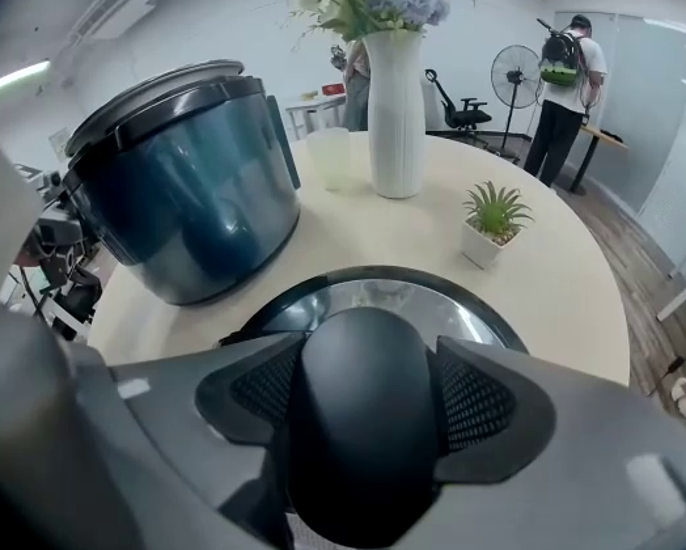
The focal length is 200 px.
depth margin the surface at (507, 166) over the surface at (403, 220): 5.8 cm
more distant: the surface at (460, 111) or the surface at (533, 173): The surface at (460, 111)
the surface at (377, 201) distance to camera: 29.8 cm
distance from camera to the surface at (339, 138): 27.9 cm
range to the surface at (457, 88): 175.9 cm
